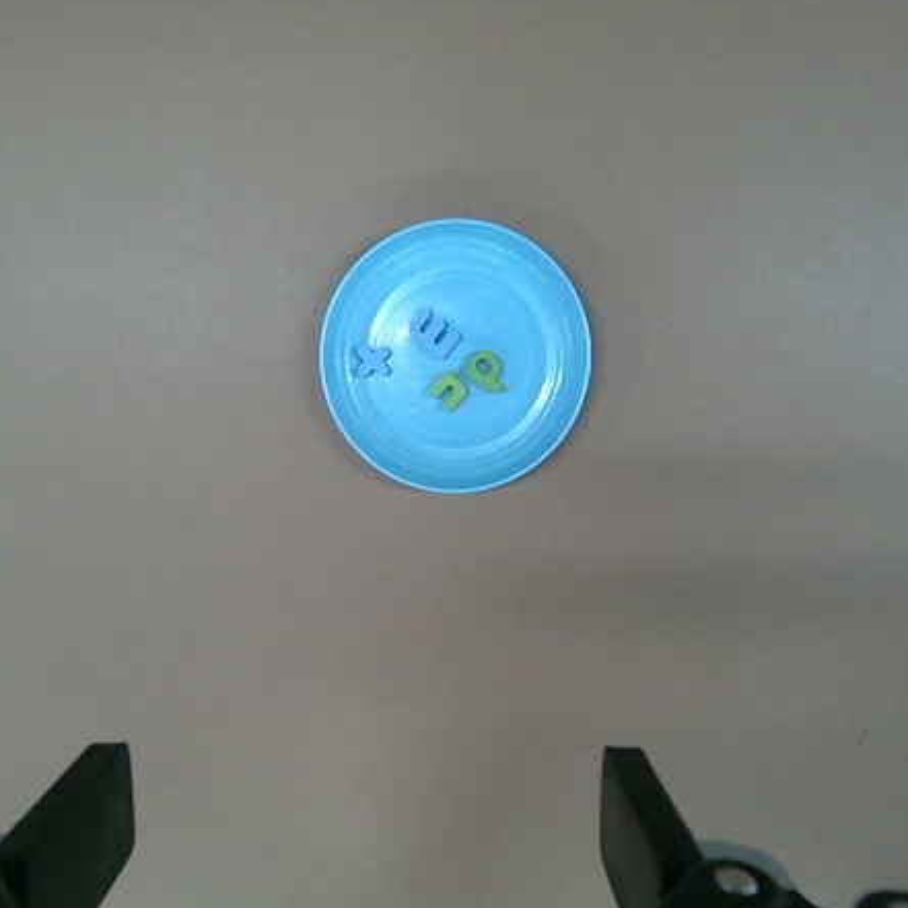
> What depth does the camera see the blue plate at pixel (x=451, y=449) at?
About 0.614 m
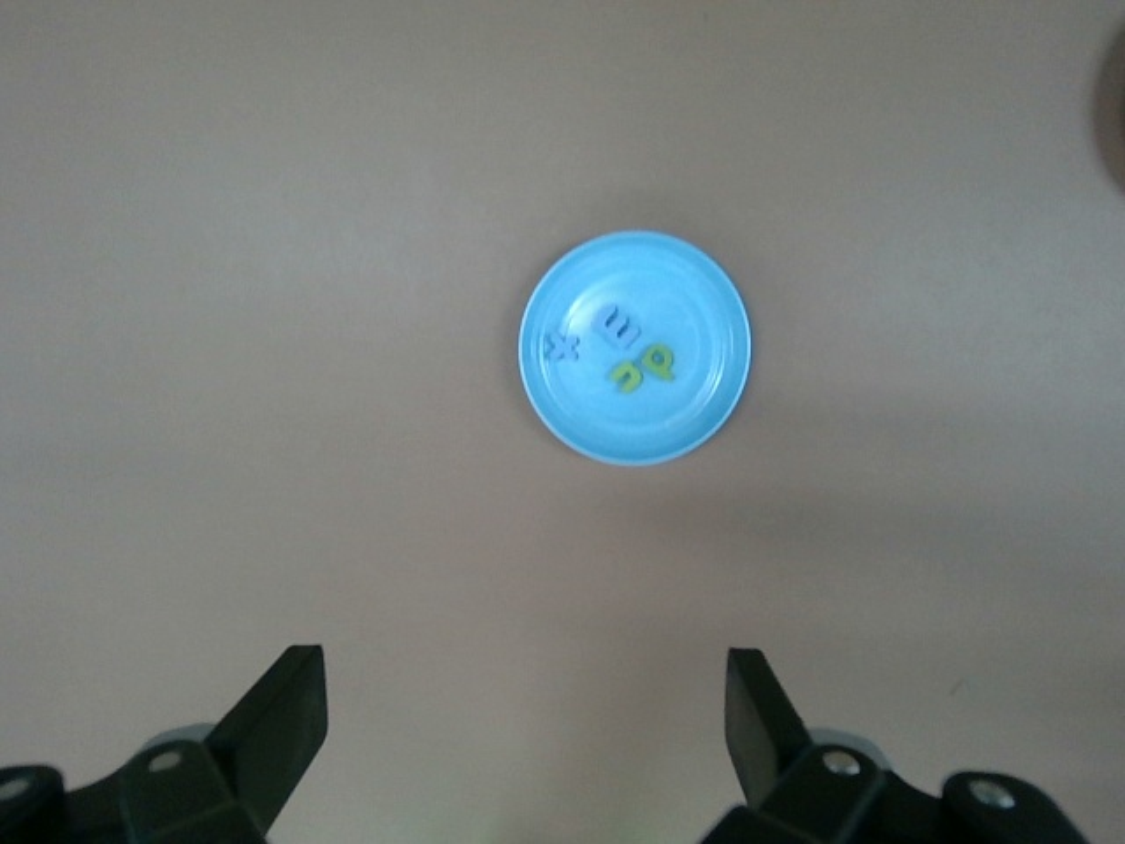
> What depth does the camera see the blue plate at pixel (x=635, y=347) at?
About 0.604 m
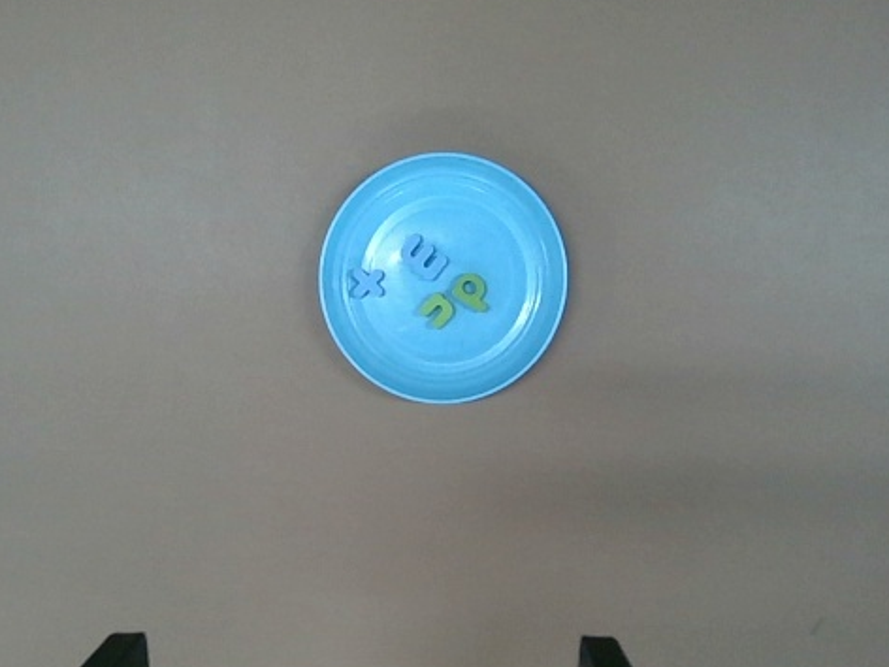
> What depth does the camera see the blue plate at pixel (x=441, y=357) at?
About 0.614 m
